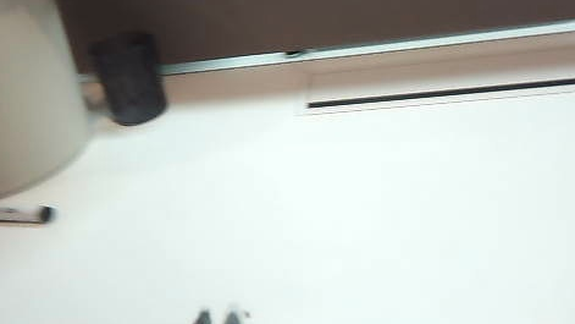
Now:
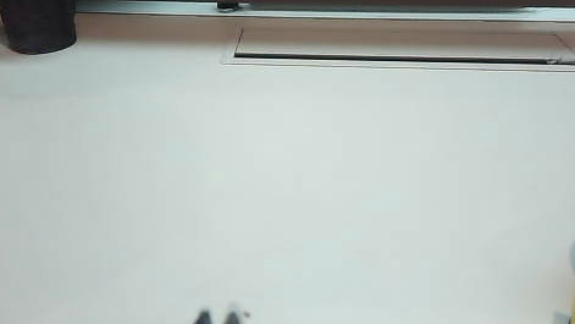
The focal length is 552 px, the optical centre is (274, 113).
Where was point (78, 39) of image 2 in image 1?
[170, 104]
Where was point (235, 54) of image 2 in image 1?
[306, 104]
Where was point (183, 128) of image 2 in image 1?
[272, 190]
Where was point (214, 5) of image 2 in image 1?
[283, 54]
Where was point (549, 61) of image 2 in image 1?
out of view
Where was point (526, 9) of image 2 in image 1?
out of view
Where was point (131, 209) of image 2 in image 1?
[241, 276]
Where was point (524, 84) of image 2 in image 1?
out of view
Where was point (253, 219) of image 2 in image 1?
[343, 278]
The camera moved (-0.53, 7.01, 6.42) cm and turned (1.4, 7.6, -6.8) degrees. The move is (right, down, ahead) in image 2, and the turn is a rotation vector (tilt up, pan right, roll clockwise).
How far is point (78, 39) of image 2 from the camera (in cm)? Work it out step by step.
Same point in image 1: (170, 104)
Lens distortion: small
Corrected for the turn = (170, 104) rotated by (-1.4, -7.6, 6.8) degrees = (93, 100)
Parallax in y = 100 - 39 = 61 px
Pixels from centre = 100 - 113 = -13 px
Depth = (focal length · move down - pixels from centre · move ahead) / parallax = (552 · 7.01 - (-13) · 6.42) / 61 = (3869.52 - (-83.46)) / 61 = 3952.98 / 61 = 64.8 cm
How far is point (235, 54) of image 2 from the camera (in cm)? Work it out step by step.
Same point in image 1: (306, 104)
Lens distortion: small
Corrected for the turn = (306, 104) rotated by (-1.4, -7.6, 6.8) degrees = (233, 117)
Parallax in y = 117 - 54 = 63 px
Pixels from centre = 117 - 113 = 4 px
Depth = (focal length · move down - pixels from centre · move ahead) / parallax = (552 · 7.01 - 4 · 6.42) / 63 = (3869.52 - 25.68) / 63 = 3843.84 / 63 = 61.0 cm
